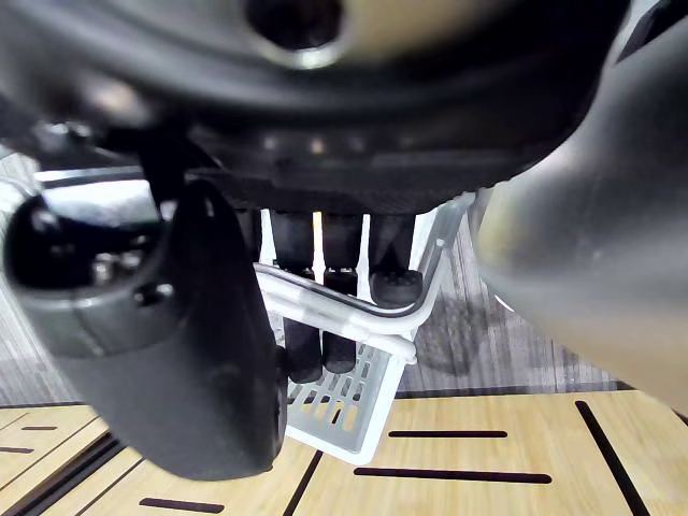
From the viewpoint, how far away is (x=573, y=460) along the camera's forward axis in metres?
0.409

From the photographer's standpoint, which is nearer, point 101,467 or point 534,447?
point 534,447

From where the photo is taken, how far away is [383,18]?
0.036 m

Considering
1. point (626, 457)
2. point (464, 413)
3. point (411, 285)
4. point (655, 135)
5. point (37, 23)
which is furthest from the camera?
point (464, 413)

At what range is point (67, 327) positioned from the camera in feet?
0.133

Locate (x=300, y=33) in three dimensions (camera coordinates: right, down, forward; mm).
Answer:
(-6, -26, 37)

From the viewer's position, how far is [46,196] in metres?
0.043

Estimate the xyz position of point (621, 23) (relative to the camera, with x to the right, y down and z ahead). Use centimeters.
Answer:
(3.5, -3.1, 4.0)

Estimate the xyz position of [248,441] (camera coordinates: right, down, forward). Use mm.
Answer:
(-22, 39, 71)

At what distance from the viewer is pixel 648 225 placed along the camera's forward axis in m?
0.076

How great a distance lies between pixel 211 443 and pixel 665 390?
11.5 centimetres

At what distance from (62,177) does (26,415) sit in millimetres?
1439

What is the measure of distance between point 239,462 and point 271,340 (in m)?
0.027

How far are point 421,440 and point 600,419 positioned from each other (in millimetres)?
252

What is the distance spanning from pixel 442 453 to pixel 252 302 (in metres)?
0.522

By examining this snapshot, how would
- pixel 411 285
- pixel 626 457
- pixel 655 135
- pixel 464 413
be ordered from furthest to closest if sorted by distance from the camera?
pixel 464 413 > pixel 626 457 > pixel 411 285 > pixel 655 135

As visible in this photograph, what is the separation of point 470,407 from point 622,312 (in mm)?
542

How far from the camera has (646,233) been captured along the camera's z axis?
77 mm

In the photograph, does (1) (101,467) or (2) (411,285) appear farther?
(1) (101,467)

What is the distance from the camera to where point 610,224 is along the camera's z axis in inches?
3.37

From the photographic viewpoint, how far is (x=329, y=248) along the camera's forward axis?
0.121 metres

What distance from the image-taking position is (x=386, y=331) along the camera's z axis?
11.2 cm

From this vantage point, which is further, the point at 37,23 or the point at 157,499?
the point at 157,499
